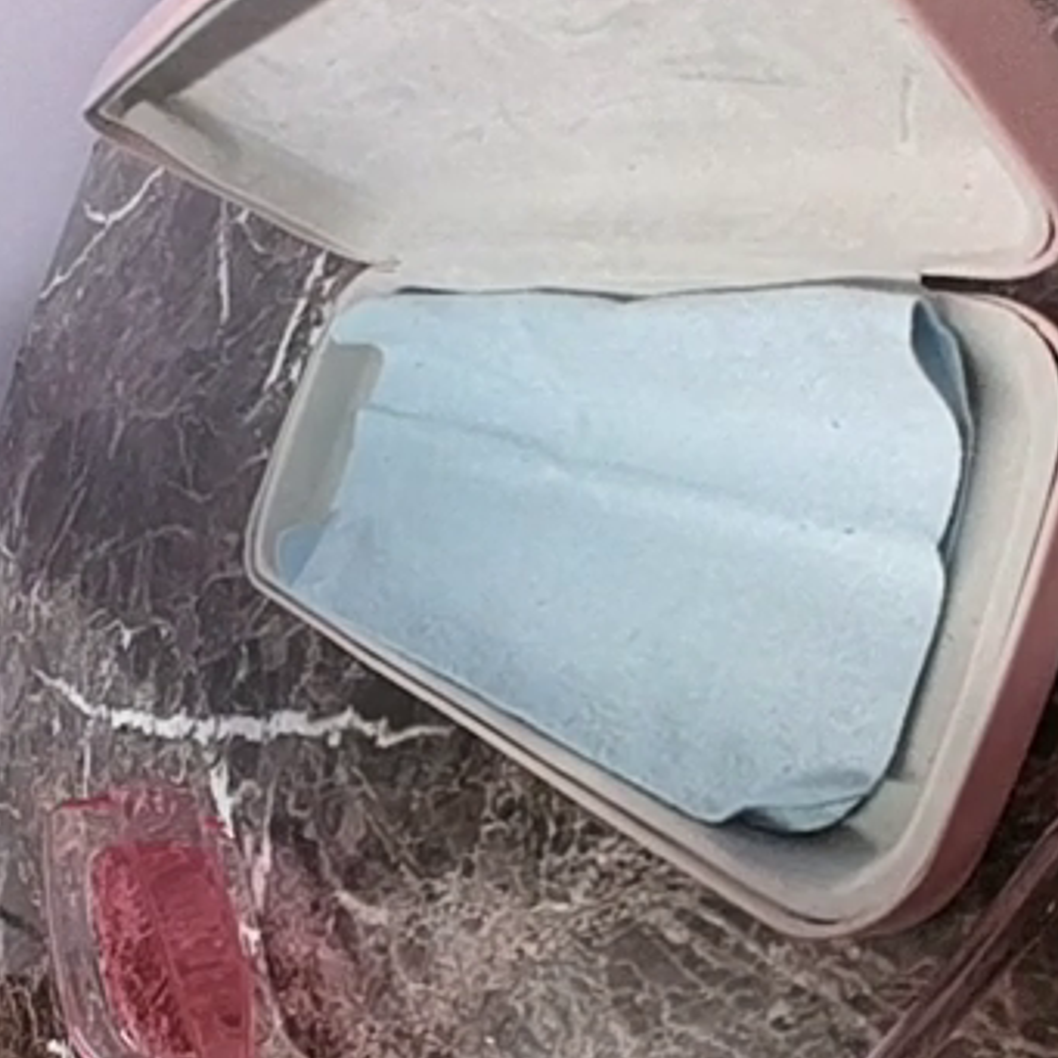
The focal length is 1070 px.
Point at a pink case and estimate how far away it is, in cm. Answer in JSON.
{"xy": [262, 85], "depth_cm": 15.2}
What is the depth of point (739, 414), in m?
0.128
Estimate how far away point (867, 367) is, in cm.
10.5
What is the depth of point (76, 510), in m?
0.391
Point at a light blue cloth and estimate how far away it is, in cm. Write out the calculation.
Location: (643, 519)
Edges: (584, 755), (652, 301)
Span in the image = sqrt((652 - 584)^2 + (755 - 301)^2) = 459 px
Actual span: about 5.7 cm
Distance from the camera = focal length * actual span / span in the image = 1070 * 5.7 / 459 = 13.3 cm
